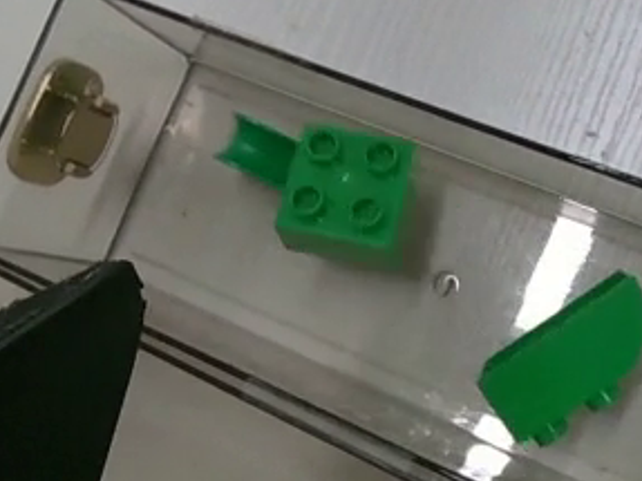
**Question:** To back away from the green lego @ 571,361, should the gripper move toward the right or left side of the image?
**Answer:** left

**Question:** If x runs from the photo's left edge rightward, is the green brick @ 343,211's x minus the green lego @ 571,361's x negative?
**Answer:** yes

